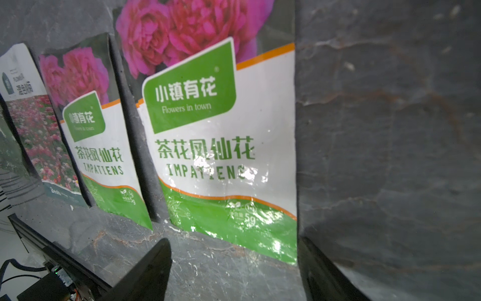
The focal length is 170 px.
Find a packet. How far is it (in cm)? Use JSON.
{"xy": [77, 70], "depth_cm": 12.9}
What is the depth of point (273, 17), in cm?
7.1
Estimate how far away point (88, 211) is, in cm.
22.0
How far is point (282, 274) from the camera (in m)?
0.11
